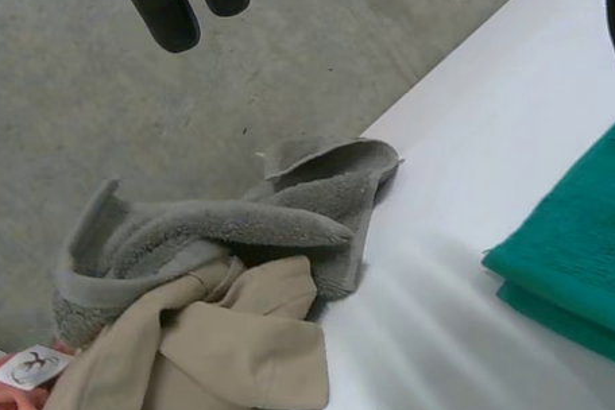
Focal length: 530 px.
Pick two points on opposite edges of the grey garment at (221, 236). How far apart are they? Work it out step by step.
Real span ≈ 22.9 cm
Edges: (57, 267), (371, 209)
Span in pixels = √((371 - 57)² + (267 - 209)²) = 319 px
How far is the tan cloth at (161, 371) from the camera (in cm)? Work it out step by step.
Real span ≈ 14.1 cm
Edges: (63, 375), (326, 366)
Span in pixels = √((326 - 63)² + (375 - 366)²) = 263 px
Distance from the camera = focal length × real span / span in pixels = 530 × 14.1 / 263 = 28.4 cm
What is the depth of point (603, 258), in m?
0.24
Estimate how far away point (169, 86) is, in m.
0.61
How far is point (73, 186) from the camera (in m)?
0.59
